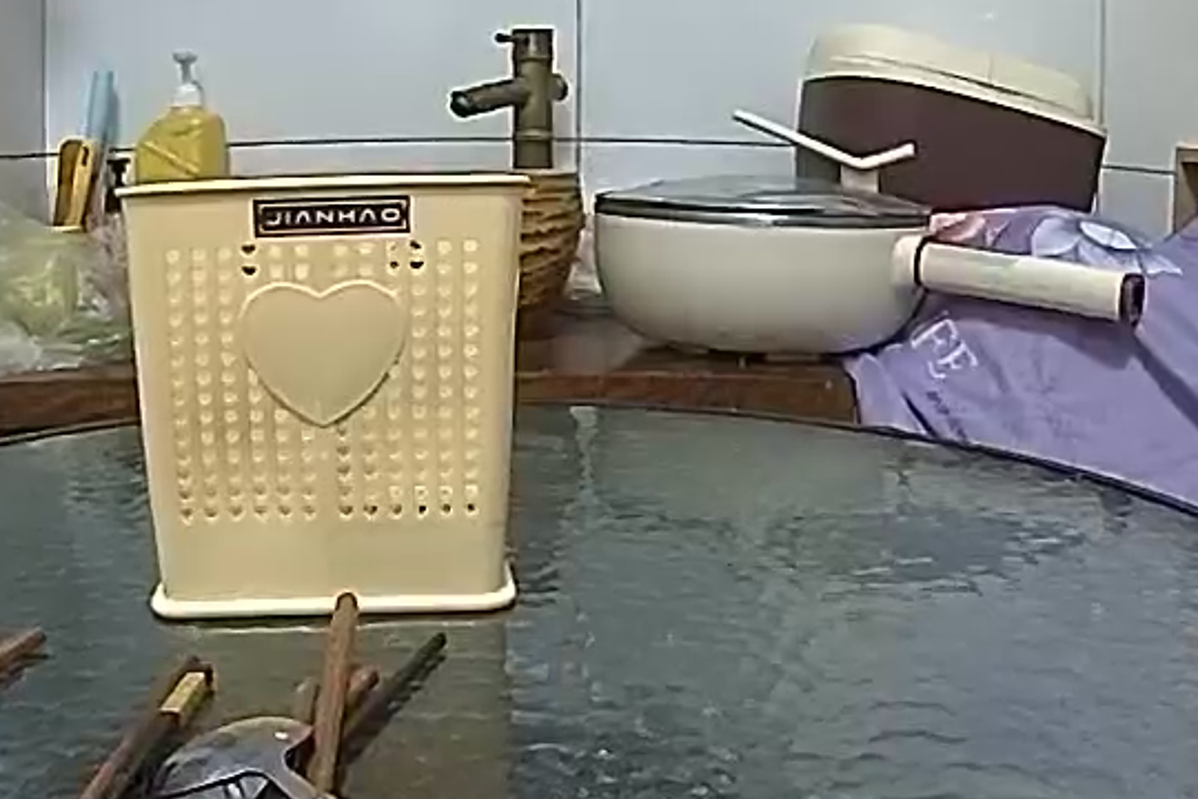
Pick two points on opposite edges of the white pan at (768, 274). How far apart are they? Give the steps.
Real size ≈ 12.1 cm
Opposite edges: (864, 346), (870, 193)
Apparent size = √((870 - 864)² + (346 - 193)²) = 153 px
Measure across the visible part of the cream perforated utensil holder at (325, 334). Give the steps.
Real size ≈ 13.3 cm
Opposite edges: (139, 400), (512, 393)
Apparent size = √((512 - 139)² + (400 - 393)²) = 373 px
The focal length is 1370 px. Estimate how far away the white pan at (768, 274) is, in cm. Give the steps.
Distance from the camera = focal length × real size / apparent size = 1370 × 12.1 / 153 = 108.3 cm
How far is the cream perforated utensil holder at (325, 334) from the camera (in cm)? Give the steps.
Distance from the camera = focal length × real size / apparent size = 1370 × 13.3 / 373 = 48.8 cm
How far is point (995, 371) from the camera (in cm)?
100.0
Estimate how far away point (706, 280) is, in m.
1.034
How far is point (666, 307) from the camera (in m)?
1.066
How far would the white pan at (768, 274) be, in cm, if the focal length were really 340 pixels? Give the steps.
Distance from the camera = focal length × real size / apparent size = 340 × 12.1 / 153 = 26.9 cm
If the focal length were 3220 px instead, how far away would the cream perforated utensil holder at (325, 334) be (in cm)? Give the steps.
Distance from the camera = focal length × real size / apparent size = 3220 × 13.3 / 373 = 114.8 cm
